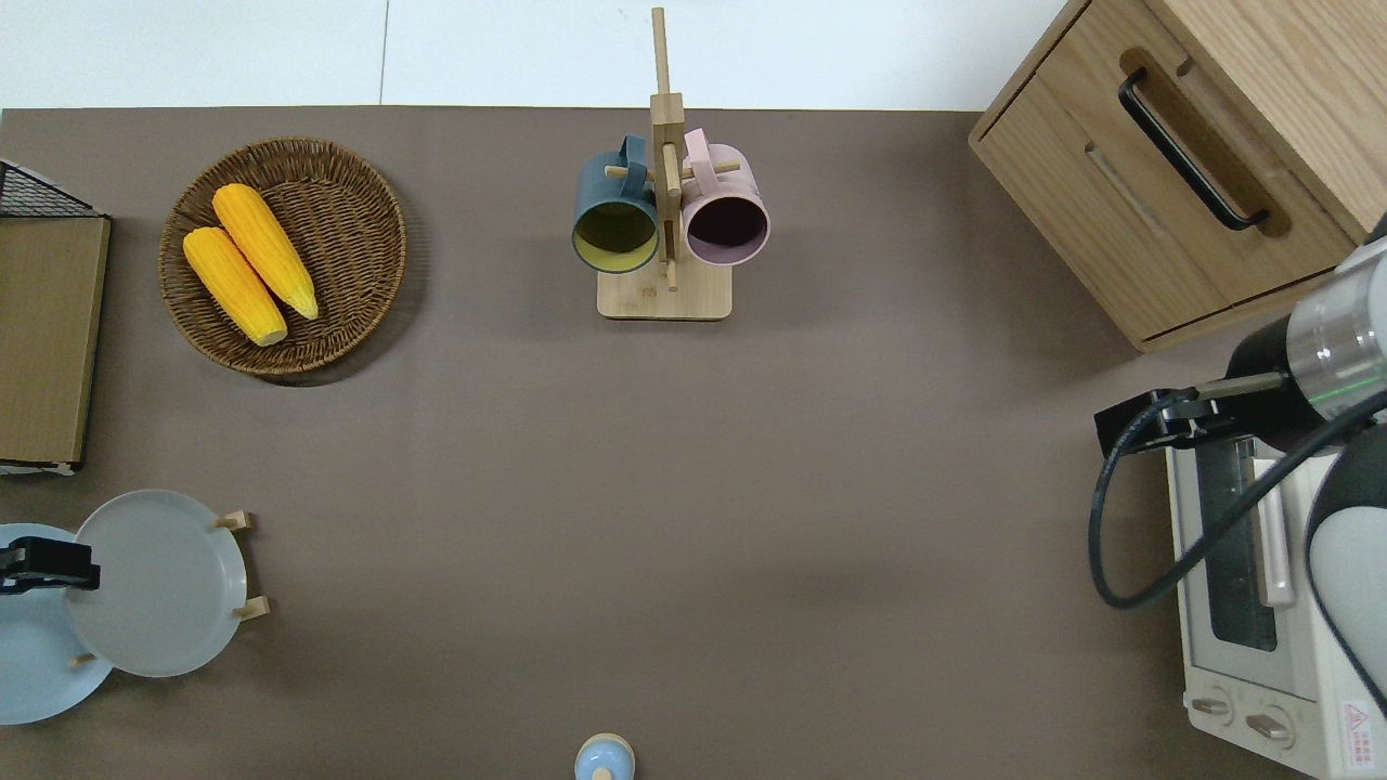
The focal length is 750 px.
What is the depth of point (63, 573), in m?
0.581
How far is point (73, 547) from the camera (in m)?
0.595
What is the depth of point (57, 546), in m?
0.582
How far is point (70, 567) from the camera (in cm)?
59.8
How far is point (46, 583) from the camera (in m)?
0.593
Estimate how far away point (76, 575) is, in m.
0.593
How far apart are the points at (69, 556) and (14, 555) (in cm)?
4.8
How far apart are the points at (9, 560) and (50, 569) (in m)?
0.025
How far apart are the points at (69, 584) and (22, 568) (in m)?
0.069
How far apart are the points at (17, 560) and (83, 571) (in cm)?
5.2
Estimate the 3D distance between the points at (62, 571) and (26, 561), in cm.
3.0
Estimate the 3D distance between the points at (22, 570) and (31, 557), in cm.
1.1
